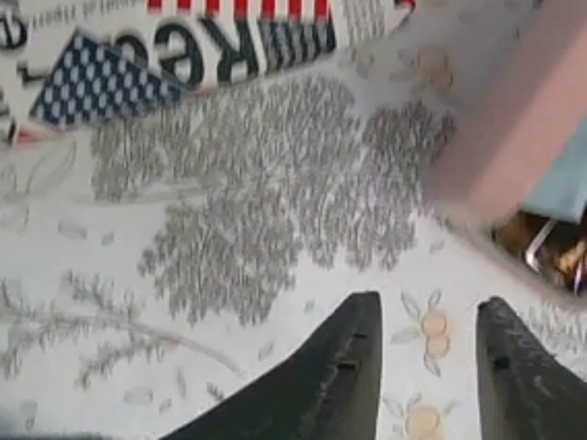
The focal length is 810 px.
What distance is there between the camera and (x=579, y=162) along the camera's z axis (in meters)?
0.25

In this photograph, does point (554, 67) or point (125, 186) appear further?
point (125, 186)

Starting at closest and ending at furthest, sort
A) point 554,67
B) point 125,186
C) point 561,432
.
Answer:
point 561,432, point 554,67, point 125,186

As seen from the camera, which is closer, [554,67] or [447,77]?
[554,67]

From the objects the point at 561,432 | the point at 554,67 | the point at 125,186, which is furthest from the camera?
the point at 125,186

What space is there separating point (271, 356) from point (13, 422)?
0.08 metres

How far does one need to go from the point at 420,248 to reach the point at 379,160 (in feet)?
0.12

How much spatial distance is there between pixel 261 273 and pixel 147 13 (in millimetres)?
95

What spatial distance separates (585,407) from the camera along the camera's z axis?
0.09m

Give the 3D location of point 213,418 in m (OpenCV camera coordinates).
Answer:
(-0.008, 0.022, 0.092)

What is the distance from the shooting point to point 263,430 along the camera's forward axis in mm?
86

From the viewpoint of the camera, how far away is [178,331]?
0.28 metres

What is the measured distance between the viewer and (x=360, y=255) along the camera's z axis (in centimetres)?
28.8

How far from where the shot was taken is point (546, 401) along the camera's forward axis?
0.299 ft

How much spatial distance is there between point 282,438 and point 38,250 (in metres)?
0.21

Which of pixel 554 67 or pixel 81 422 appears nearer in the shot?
pixel 554 67

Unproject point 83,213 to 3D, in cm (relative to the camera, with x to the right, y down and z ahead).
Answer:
(-6.6, -0.2, 27.7)

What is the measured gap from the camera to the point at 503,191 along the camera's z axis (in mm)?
204

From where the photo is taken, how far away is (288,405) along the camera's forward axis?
0.09m

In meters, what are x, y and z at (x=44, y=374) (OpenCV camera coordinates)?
(-0.079, 0.050, 0.279)

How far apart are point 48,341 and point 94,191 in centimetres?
5.1

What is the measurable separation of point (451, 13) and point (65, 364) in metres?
0.18

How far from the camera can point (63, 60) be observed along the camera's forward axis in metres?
0.24
